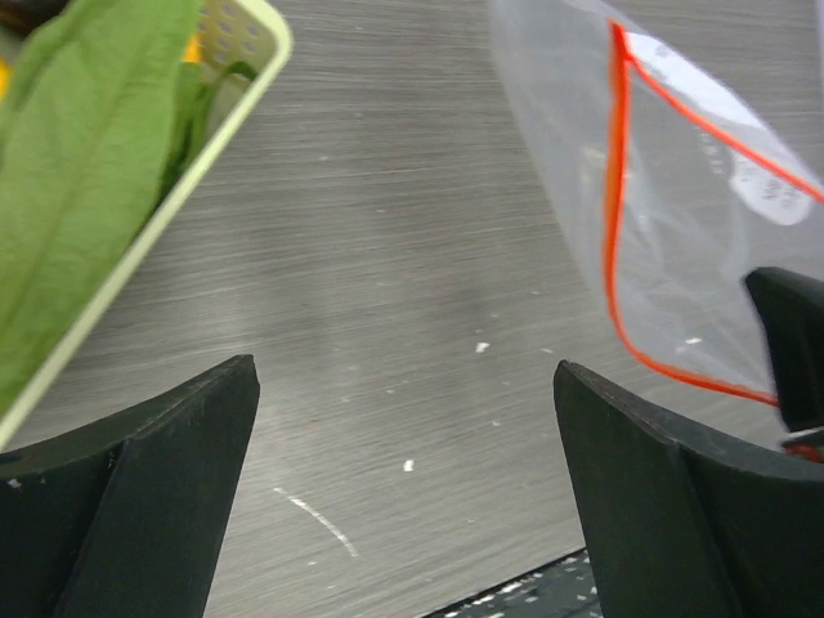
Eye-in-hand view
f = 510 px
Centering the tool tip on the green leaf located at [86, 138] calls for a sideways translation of fifteen centimetres left.
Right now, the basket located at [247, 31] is twenty-two centimetres from the gripper tips.
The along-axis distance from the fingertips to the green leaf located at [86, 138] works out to twelve centimetres.
